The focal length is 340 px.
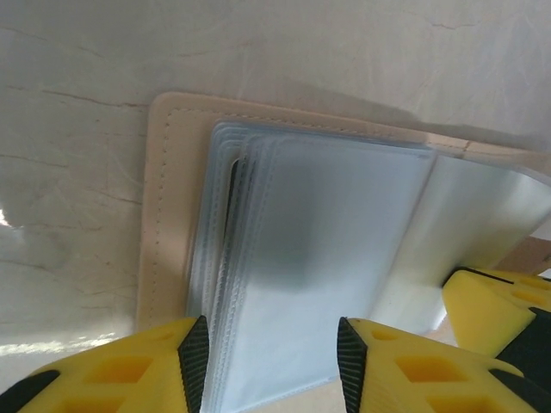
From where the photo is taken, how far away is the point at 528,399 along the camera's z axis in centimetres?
5.4

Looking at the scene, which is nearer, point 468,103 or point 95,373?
point 95,373

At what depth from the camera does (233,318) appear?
103mm

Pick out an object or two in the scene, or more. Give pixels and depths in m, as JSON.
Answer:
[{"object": "card holder", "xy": [169, 224], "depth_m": 0.089}, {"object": "credit cards", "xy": [230, 194], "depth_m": 0.087}]

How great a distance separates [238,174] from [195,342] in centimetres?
4.2

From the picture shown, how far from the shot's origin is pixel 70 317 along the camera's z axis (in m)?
0.089

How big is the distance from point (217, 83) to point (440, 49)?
6.8 cm

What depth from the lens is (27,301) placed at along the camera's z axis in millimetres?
83

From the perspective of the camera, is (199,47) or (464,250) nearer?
(199,47)

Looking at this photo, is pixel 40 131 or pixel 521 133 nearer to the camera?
pixel 40 131

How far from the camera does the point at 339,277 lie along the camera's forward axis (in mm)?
117

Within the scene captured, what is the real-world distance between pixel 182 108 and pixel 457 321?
0.136 meters

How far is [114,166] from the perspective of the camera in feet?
0.250

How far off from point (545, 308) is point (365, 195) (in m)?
0.079

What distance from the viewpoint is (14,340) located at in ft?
0.282

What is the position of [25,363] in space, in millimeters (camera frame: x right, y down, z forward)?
(-66, 42, 90)

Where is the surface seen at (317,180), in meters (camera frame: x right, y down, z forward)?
(0.013, -0.008, 0.094)

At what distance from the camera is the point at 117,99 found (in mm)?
70
